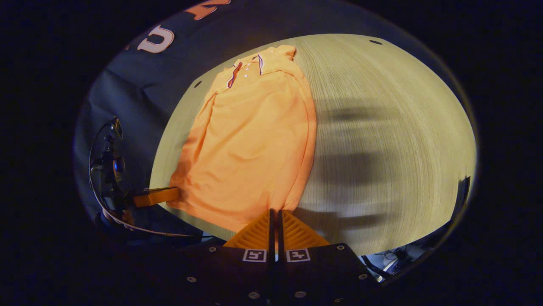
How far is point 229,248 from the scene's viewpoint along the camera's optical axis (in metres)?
0.065

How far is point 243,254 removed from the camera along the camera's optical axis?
2.38 inches

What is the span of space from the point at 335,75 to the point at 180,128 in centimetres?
47.0

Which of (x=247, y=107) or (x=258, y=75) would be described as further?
(x=258, y=75)

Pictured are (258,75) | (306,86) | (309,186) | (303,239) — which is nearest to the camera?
(303,239)

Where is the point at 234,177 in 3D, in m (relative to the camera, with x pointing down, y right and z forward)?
(0.034, -0.057, 0.196)

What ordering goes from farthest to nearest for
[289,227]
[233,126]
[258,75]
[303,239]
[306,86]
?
1. [258,75]
2. [233,126]
3. [306,86]
4. [289,227]
5. [303,239]

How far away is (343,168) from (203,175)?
224 millimetres

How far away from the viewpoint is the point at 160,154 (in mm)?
408

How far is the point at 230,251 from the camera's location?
6.3cm

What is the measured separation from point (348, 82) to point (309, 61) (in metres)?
0.130

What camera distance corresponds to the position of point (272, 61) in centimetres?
26.5

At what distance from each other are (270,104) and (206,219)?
247mm

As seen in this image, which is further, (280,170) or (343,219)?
(280,170)

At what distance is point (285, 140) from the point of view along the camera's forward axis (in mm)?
179

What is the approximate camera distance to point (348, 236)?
0.107 metres

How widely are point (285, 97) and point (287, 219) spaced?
202 mm

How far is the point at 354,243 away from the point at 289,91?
26.8cm

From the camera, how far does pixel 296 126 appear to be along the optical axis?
18.0 centimetres

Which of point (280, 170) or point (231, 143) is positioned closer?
point (280, 170)

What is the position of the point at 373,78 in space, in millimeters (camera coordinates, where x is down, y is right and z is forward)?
(-157, 179, 150)

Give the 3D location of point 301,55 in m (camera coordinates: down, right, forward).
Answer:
(-0.299, 0.076, 0.255)

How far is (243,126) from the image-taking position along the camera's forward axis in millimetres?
223
